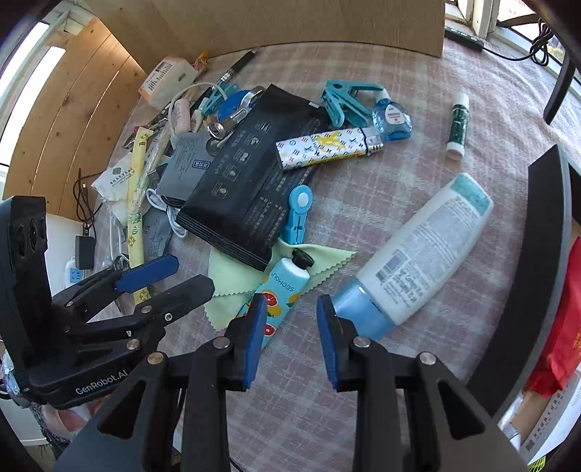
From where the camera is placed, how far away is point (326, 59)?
7.13 inches

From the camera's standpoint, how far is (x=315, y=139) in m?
0.145

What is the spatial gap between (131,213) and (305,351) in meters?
0.230

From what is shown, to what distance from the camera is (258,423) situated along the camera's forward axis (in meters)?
0.166

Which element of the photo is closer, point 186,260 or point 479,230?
point 479,230

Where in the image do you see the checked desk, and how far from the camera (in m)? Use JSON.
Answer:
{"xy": [418, 196], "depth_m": 0.143}

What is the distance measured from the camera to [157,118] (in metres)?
0.240

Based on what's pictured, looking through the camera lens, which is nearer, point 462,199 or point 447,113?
point 462,199

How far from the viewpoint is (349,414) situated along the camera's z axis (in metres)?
0.140

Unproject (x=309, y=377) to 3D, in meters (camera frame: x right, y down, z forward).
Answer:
(0.014, 0.108, 0.156)

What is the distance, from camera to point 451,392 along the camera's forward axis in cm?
4.6

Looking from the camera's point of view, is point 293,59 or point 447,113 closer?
point 447,113

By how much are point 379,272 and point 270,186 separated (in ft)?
0.300

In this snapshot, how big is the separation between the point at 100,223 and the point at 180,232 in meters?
0.286

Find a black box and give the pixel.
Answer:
[545,203]

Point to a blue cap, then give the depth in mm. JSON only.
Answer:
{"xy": [364, 309], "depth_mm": 123}

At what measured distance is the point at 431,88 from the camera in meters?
0.141

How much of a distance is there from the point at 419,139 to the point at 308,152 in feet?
0.304

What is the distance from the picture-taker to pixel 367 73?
164 millimetres

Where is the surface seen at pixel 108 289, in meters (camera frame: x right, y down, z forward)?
(-0.141, 0.037, 0.127)
